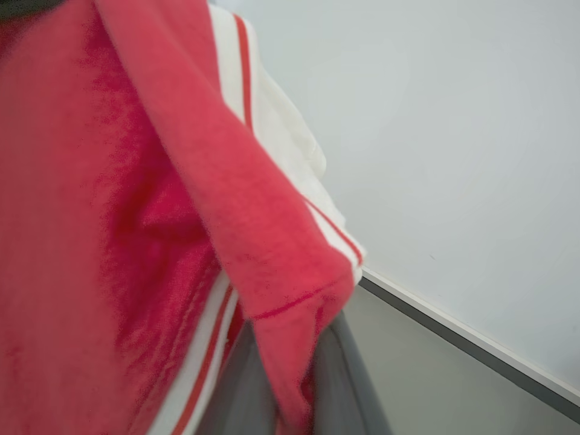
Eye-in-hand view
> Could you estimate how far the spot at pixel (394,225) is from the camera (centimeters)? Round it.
Approximately 54 centimeters.
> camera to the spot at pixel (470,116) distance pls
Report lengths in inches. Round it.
Approximately 18 inches.
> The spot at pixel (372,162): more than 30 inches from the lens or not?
No.
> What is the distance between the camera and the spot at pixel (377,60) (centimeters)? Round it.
Approximately 50 centimeters.
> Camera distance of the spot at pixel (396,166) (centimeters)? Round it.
Approximately 52 centimeters.
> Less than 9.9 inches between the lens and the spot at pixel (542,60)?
No.
